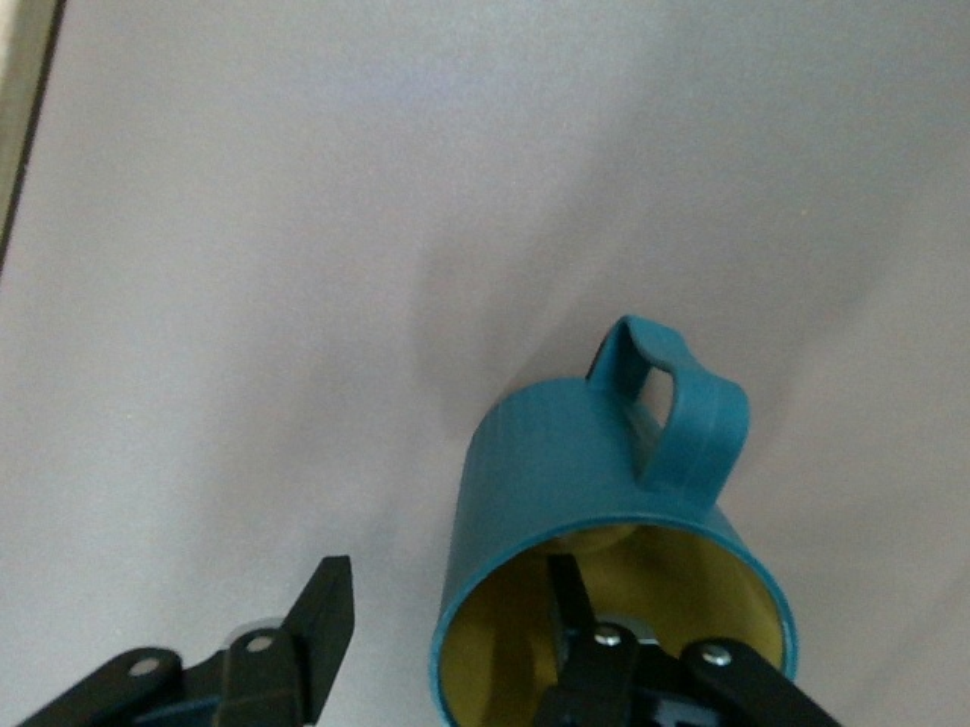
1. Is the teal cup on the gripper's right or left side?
Right
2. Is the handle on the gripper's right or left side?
Right
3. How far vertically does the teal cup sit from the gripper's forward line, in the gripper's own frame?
3.9cm up
